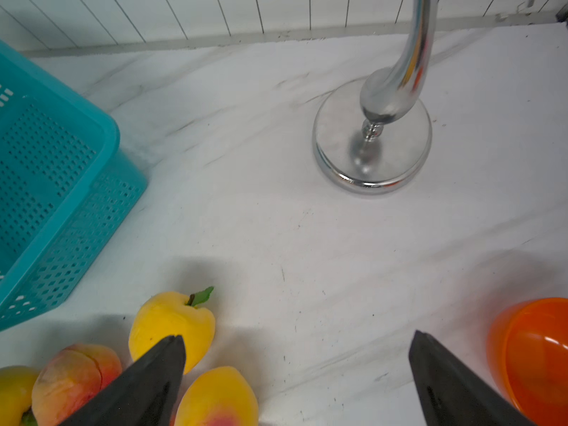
How far back from the lens is the spot at pixel (183, 259) (cm)?
I'd estimate 31.1cm.
How far off is the spot at pixel (122, 405) from whoever took this picture (cm)?
The spot at pixel (122, 405) sits about 6.8cm away.
ok so the spot at pixel (216, 393) and the spot at pixel (195, 21), which one is further away from the camera in this shot
It's the spot at pixel (195, 21).
Depth estimate for the spot at pixel (478, 274), please. Give it in cm.
25.8cm, roughly.
What's the 3D distance the spot at pixel (122, 405) to the spot at pixel (216, 393) (cm)?
About 18.5cm, straight-line.
